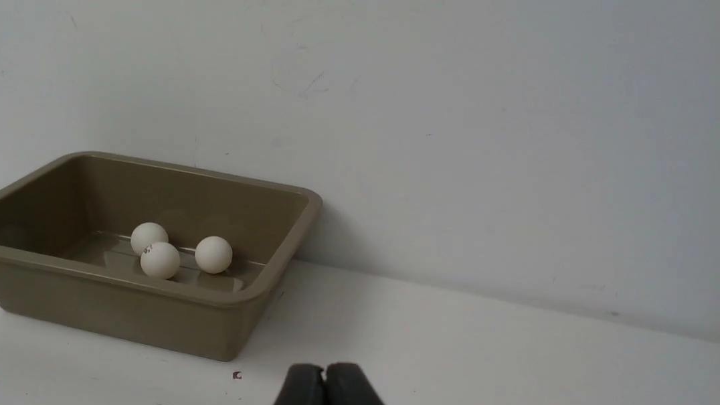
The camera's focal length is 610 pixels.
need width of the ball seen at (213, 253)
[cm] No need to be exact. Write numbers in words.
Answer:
Four centimetres.
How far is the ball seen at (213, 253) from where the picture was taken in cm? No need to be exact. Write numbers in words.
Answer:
Sixty-five centimetres.
